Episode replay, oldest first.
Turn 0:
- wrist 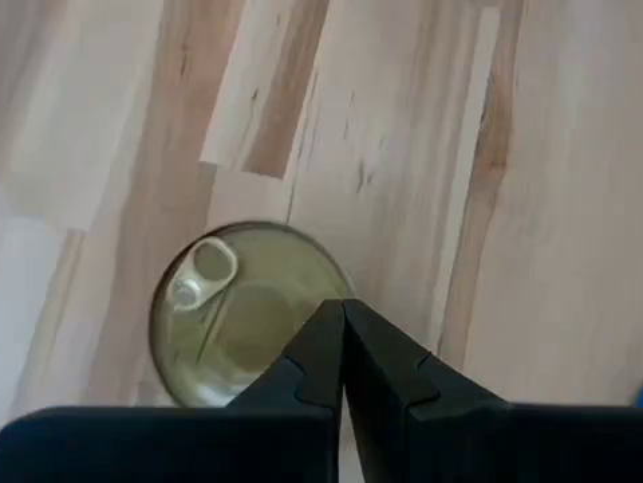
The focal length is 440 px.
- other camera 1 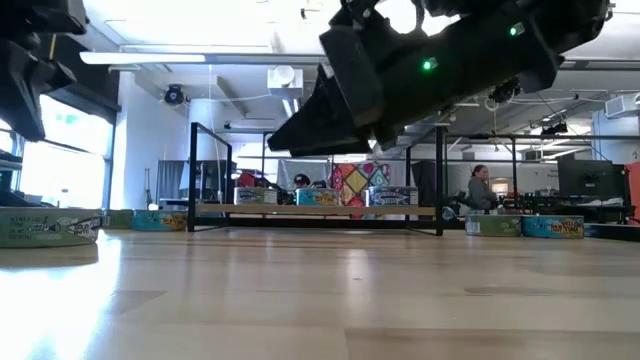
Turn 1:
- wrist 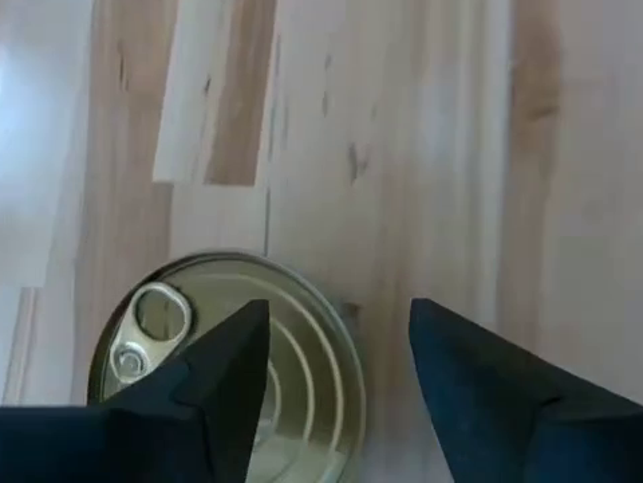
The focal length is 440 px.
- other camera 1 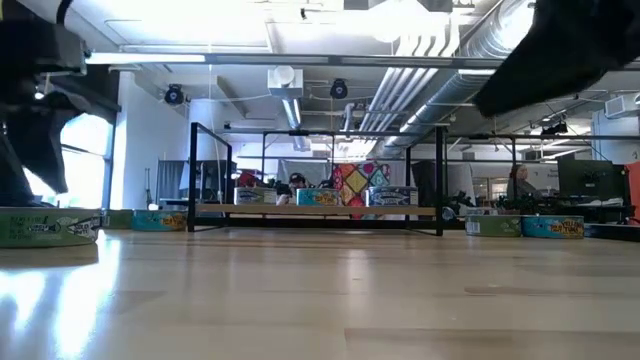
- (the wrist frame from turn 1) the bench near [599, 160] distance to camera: 0.144m.
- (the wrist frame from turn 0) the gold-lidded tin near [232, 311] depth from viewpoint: 0.175m.
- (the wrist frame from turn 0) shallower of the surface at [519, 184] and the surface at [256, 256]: The surface at [256, 256].
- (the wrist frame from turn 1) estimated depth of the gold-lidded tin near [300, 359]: 0.129m.
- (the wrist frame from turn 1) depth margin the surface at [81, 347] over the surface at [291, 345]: 0.040m.
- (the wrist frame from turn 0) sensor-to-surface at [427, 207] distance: 0.211m.
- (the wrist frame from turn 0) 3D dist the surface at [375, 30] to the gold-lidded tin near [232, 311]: 0.161m.
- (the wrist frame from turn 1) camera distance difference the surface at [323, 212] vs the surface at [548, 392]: 0.095m.
